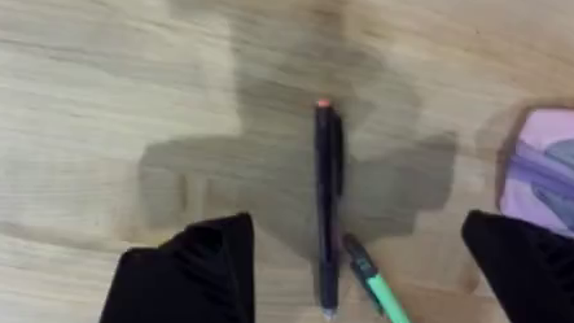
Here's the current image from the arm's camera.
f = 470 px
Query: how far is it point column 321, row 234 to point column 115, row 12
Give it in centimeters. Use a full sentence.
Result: Taking depth into account, point column 321, row 234 and point column 115, row 12 are 17 cm apart.
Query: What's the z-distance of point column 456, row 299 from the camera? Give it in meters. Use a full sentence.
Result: In camera coordinates, point column 456, row 299 has a depth of 0.33 m.
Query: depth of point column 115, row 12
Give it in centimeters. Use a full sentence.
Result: The distance from the camera to point column 115, row 12 is 23 cm.
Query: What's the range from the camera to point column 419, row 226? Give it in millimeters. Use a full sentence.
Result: From the lens, point column 419, row 226 is about 306 mm away.
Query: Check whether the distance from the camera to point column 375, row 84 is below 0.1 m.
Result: no
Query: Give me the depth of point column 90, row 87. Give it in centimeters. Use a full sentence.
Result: Point column 90, row 87 is at a depth of 24 cm.
